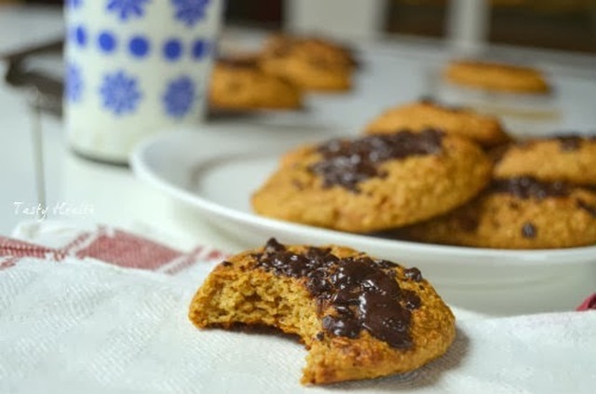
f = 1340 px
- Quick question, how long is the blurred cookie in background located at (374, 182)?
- approx. 7.5 centimeters
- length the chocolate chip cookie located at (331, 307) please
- approx. 6.4 centimeters
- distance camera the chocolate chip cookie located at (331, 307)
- approx. 33.2 centimeters
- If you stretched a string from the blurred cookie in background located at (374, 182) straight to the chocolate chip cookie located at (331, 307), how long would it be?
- approx. 8.8 centimeters
